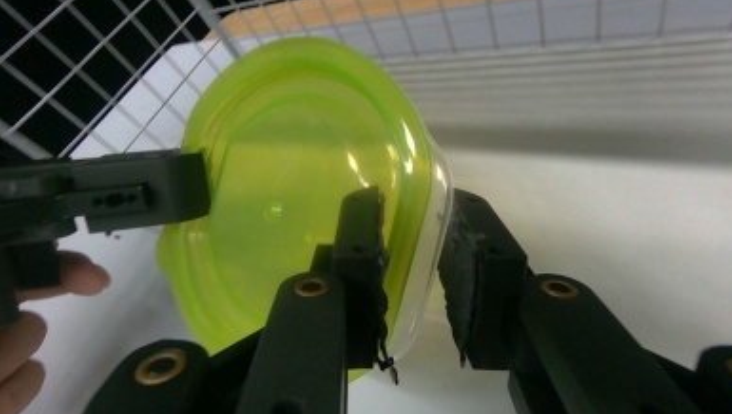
If I'm looking through this camera, how far away is the spot at (44,314)?
~28.3 cm
Answer this for the image: the spot at (537,169) closer to the camera than the spot at (369,249)?
No
Would the spot at (626,219) be more than 6.2 cm from the camera in this shot?
Yes
Let me know whether the spot at (405,143) is farther from the camera than 8 cm.
Yes
Estimate depth: the spot at (307,291).
~7.0 cm
Camera-to-spot at (369,71) range?
~11.1 cm
How far is the spot at (44,314) located from the spot at (405,143)?
~30.6 cm
